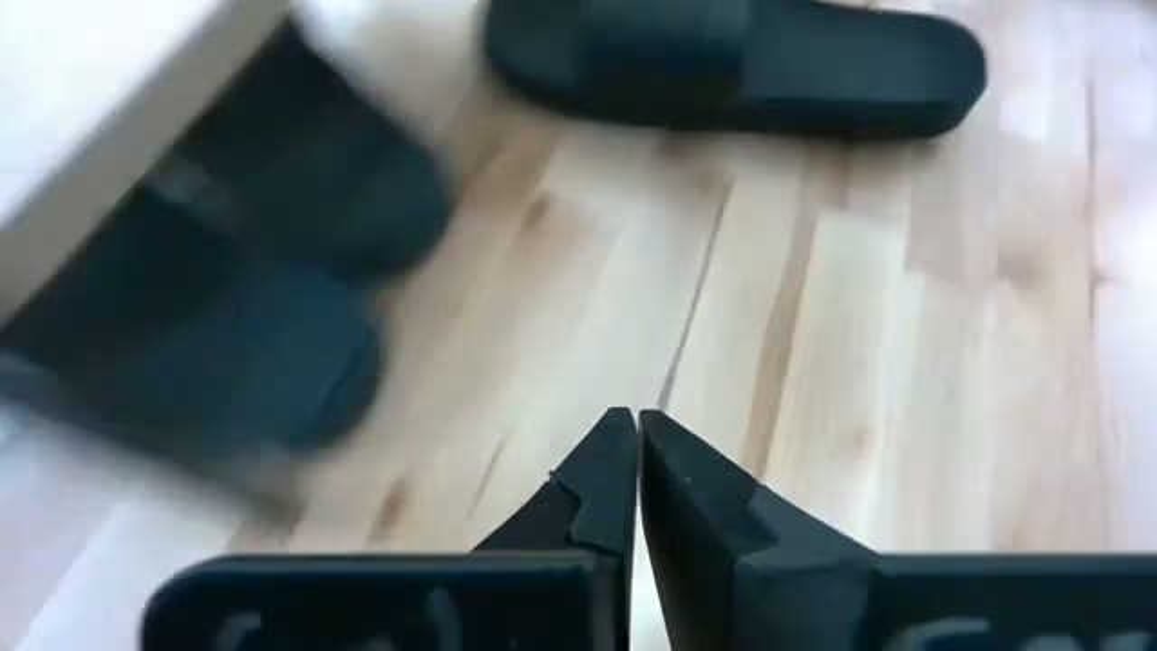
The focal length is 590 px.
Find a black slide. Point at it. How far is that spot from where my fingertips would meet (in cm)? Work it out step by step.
Where the fingertips would meet: pixel (637, 433), depth ≈ 11.0 cm
Black slide: pixel (789, 66), depth ≈ 29.0 cm
Forward = object depth - fingertip depth = 29.0 - 11.0 = 18.0 cm
Right of the fingertips ≈ 9.2 cm
Down from the fingertips ≈ -15.1 cm
Distance = √(forward² + right² + down²) = √(18.0² + 9.2² + (-15.1)²) = 25.2 cm
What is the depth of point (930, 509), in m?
0.222
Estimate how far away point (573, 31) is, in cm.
28.7
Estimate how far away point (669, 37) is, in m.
0.257
